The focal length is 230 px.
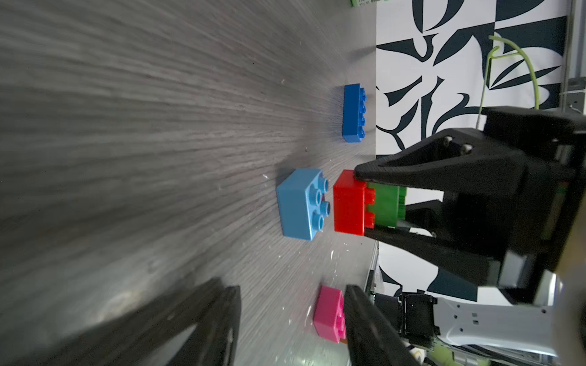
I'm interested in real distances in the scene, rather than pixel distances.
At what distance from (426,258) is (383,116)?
635 millimetres

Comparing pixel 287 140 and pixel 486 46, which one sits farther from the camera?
pixel 486 46

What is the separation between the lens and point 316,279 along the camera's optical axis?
205 millimetres

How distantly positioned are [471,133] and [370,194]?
0.072 m

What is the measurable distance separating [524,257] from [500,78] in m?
0.679

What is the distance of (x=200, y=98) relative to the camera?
77 millimetres

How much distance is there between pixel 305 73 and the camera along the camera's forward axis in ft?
0.536

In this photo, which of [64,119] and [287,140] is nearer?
[64,119]

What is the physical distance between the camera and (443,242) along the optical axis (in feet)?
0.444

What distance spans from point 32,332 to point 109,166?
33mm

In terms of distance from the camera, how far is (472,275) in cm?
13.0

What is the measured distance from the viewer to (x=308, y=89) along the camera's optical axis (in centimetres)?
17.0

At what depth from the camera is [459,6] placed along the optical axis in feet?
1.923

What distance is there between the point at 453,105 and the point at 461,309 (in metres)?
0.485

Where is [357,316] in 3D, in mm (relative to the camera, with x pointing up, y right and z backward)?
(-47, 24, -87)

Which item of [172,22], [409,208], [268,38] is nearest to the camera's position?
[172,22]

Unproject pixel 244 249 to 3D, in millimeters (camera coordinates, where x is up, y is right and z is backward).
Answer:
(-29, -22, -105)

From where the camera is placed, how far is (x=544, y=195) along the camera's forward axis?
4.23 inches

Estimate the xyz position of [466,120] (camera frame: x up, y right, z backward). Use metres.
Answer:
(0.160, 0.473, -0.620)

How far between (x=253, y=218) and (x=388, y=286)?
81.3cm

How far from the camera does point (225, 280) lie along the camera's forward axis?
94mm

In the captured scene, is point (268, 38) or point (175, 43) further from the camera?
point (268, 38)

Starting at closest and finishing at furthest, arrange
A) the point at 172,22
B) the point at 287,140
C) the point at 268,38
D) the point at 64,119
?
the point at 64,119 < the point at 172,22 < the point at 268,38 < the point at 287,140
